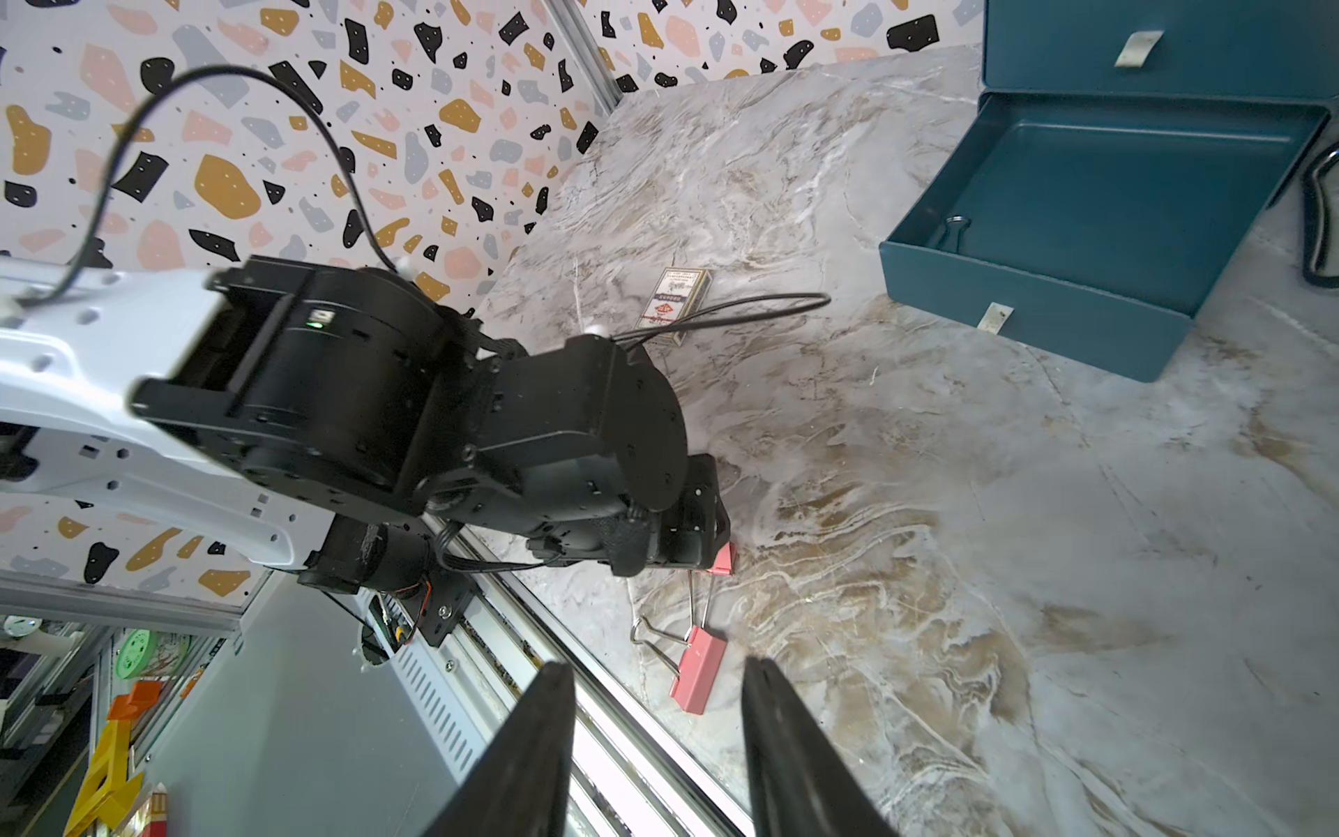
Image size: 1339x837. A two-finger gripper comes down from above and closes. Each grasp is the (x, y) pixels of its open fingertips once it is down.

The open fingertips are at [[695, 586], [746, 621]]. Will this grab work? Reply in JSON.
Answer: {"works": false, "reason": "misses"}

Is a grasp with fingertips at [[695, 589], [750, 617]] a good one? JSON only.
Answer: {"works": false, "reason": "misses"}

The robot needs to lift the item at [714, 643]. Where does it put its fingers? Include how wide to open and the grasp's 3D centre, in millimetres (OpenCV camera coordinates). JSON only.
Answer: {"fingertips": [[669, 651], [724, 686]], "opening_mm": 49, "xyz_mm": [27, 176, 351]}

